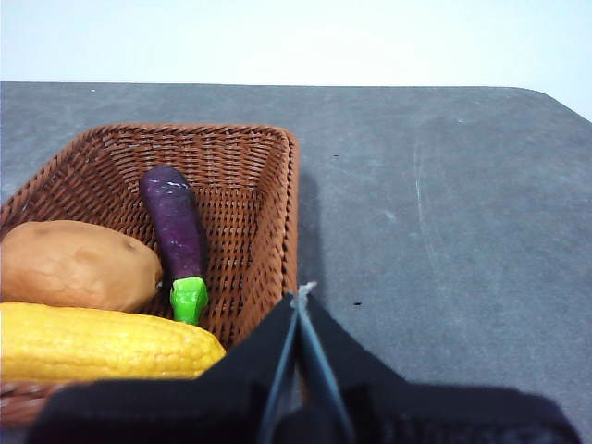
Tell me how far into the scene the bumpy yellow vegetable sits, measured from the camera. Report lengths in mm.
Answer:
196 mm
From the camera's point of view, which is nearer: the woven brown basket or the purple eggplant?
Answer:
The purple eggplant
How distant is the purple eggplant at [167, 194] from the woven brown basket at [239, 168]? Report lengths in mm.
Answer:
104 mm
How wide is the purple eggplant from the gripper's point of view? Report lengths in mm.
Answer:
34 mm
